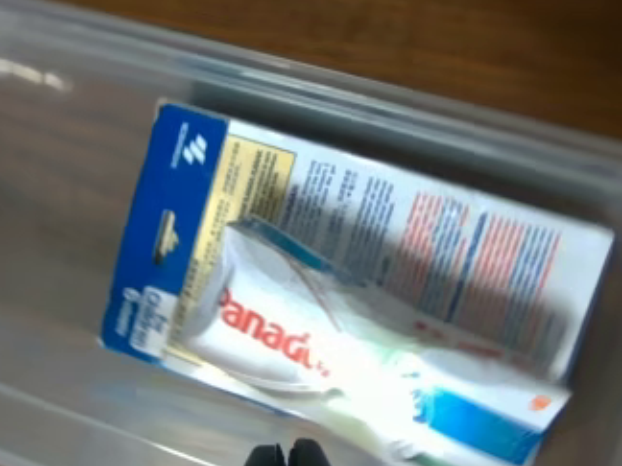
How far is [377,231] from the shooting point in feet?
0.732

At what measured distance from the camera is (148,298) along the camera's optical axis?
0.773 ft

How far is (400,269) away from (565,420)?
0.097 m

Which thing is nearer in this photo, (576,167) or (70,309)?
(576,167)

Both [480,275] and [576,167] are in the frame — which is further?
[576,167]

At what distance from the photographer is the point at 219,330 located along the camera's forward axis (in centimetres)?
20.6

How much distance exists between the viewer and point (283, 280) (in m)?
0.198

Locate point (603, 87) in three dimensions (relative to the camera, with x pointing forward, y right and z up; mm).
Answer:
(240, 110, 55)

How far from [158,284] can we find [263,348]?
0.057 metres

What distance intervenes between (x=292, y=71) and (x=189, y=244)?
0.274 ft

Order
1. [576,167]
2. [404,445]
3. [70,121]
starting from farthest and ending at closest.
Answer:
[70,121]
[576,167]
[404,445]

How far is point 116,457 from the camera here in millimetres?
281

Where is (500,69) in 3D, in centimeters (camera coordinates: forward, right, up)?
(24.6, 7.3, 6.3)

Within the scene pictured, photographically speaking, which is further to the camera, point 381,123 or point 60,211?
point 60,211

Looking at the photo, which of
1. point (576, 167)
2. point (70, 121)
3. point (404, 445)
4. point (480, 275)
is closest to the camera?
point (404, 445)

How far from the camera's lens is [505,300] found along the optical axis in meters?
0.217

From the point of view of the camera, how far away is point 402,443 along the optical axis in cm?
19.5

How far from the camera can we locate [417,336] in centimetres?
19.2

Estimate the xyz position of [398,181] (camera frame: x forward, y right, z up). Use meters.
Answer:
(0.222, 0.030, 0.018)

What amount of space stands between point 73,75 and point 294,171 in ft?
0.390

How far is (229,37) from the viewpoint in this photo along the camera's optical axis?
26.2cm

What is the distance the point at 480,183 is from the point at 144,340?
0.474 feet

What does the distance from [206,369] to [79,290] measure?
0.079m
